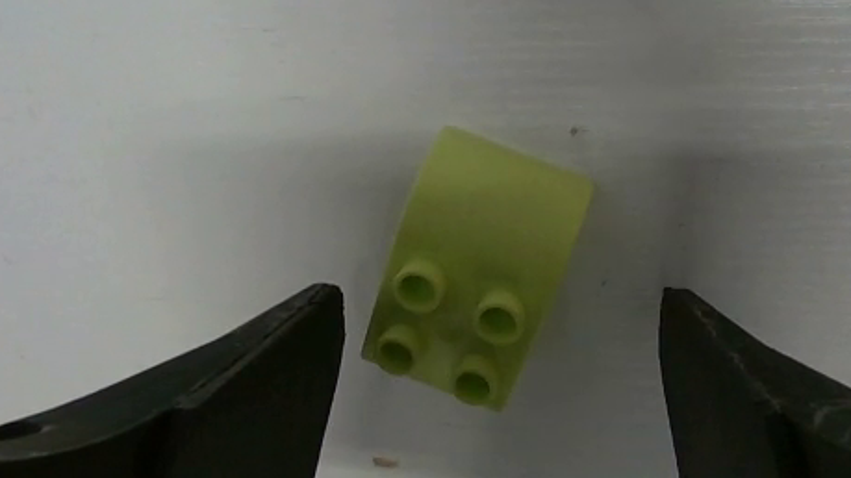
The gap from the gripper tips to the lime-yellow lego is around 19 mm.
